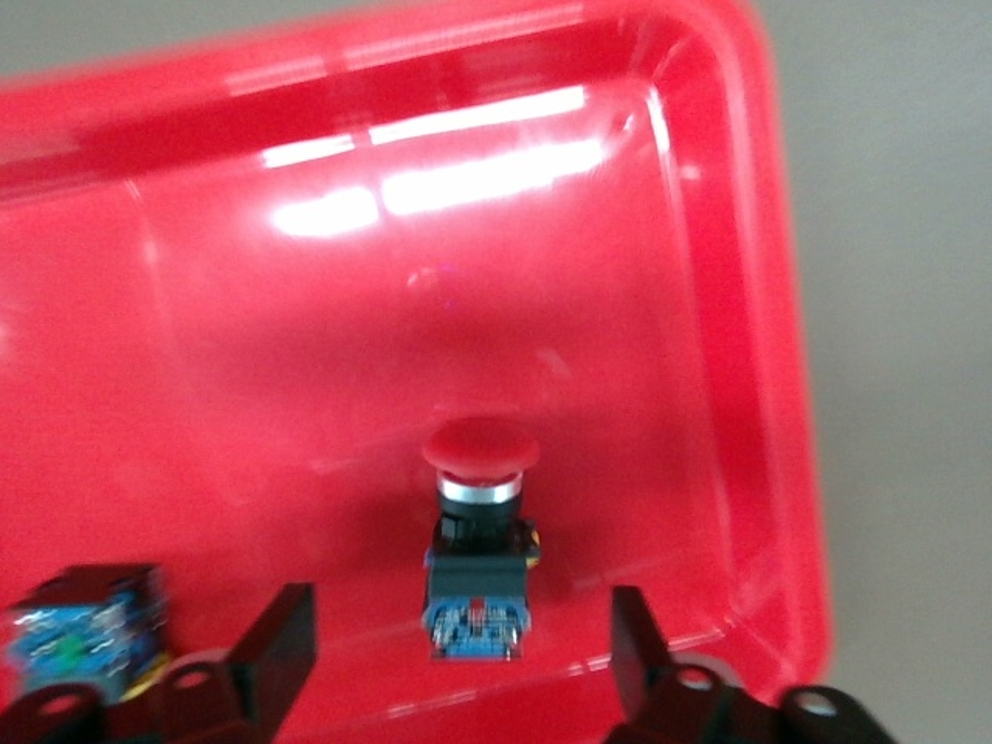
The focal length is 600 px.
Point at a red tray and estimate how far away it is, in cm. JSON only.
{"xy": [298, 247], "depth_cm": 20.2}
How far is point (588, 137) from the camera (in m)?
0.20
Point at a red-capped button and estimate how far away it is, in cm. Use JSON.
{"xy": [484, 450], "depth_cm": 20.6}
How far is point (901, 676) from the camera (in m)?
0.26
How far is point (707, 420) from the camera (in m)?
0.22
